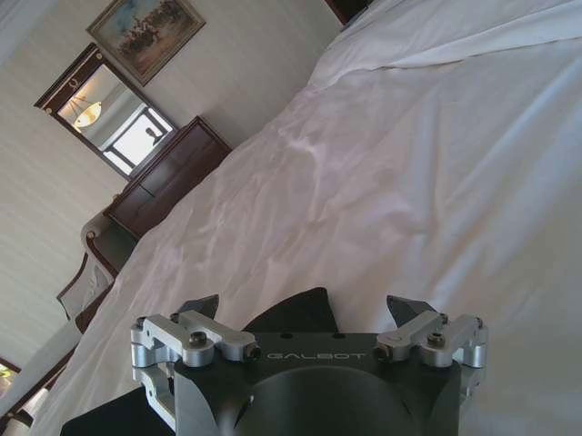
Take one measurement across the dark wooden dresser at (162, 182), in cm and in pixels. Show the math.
Actual size ≈ 113.5 cm
Edge pixels: (121, 224), (214, 131)
Apparent size = √((214 - 121)² + (224 - 131)²) = 132 px
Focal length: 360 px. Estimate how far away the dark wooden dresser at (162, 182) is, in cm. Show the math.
Distance from the camera = focal length · actual size / apparent size = 360 · 113.5 / 132 = 309.5 cm
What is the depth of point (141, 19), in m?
3.041
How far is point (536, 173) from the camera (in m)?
0.261
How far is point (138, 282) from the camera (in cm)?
101.1
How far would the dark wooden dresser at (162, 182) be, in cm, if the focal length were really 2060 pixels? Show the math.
Distance from the camera = focal length · actual size / apparent size = 2060 · 113.5 / 132 = 1771.3 cm
